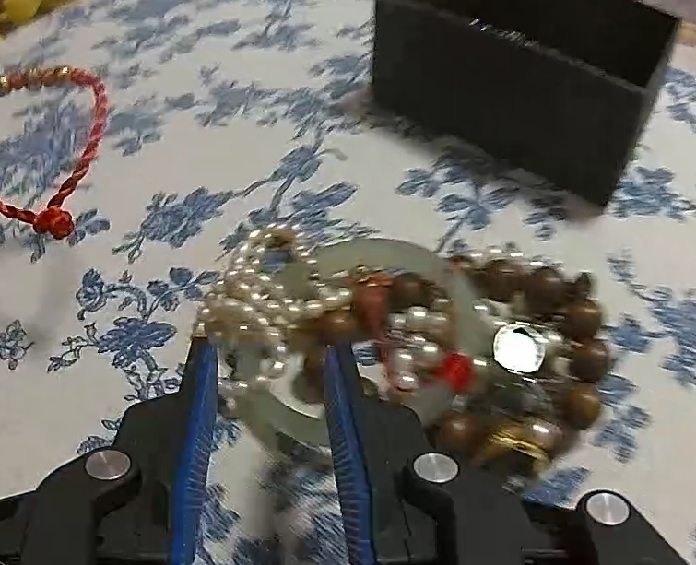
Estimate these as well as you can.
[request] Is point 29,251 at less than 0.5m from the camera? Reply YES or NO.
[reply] YES.
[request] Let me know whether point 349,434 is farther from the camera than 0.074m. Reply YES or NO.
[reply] YES.
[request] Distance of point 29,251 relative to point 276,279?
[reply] 0.103m.
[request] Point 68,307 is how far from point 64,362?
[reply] 0.024m.
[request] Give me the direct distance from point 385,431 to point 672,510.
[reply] 0.113m.
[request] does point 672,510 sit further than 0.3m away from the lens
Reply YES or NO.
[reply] NO.
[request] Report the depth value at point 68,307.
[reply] 0.181m.
